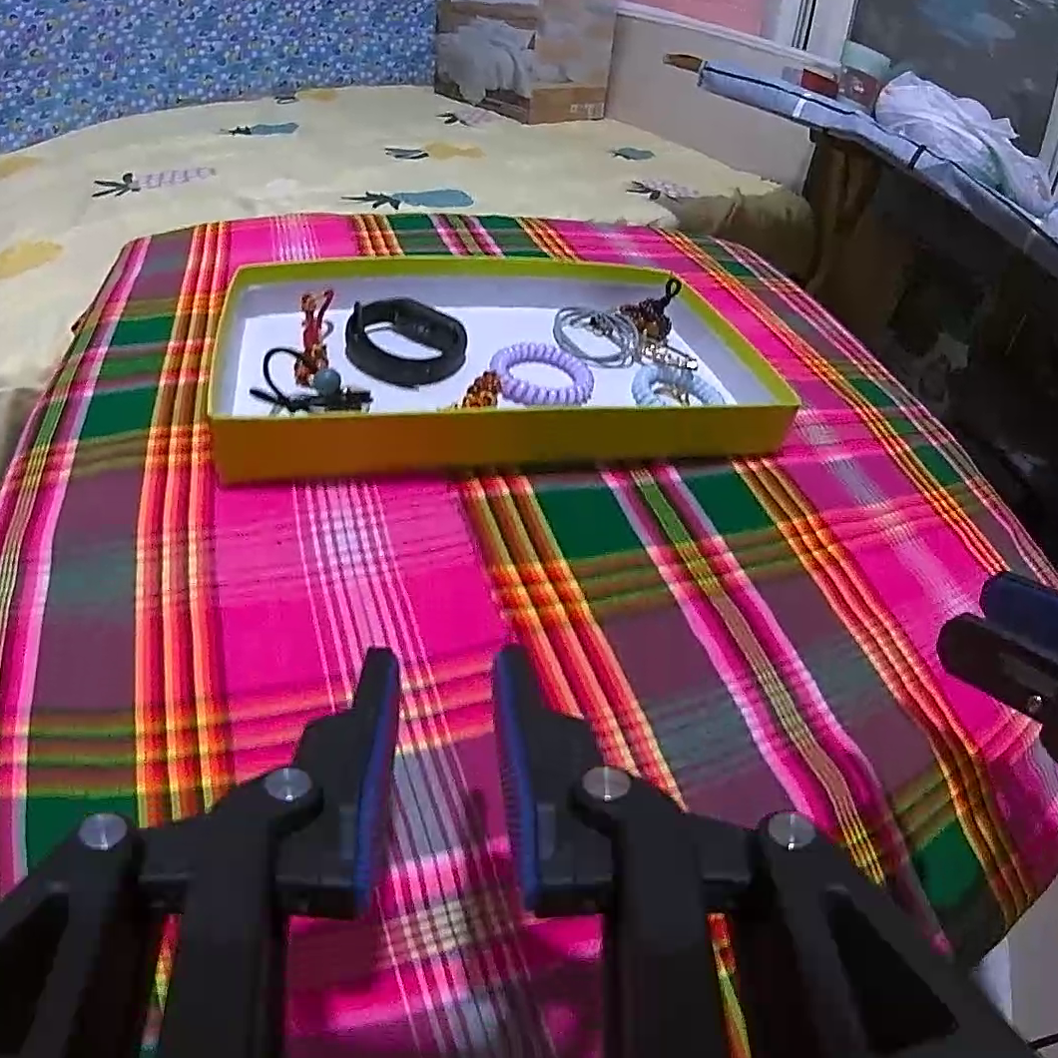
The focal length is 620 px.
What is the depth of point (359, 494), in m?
0.242
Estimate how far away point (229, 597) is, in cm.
20.2
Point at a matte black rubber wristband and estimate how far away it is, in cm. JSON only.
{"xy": [420, 323], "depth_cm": 31.6}
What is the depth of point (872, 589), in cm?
23.2
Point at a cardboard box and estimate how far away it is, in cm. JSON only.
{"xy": [526, 12], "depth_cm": 108.4}
